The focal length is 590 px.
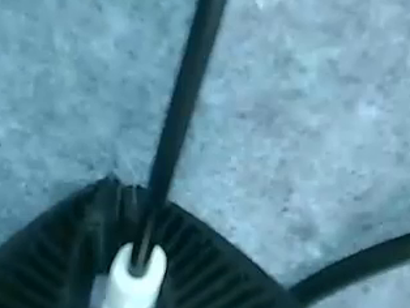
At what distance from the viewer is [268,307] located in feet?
0.32

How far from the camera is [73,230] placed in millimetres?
112

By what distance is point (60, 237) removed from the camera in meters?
0.11

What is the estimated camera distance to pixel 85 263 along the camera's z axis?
0.11 m

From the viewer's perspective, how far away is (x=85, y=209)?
11.8cm

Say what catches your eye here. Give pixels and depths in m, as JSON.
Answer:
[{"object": "white plug", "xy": [124, 304], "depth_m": 0.109}]

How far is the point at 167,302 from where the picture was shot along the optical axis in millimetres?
100

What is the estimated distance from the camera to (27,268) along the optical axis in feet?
0.33
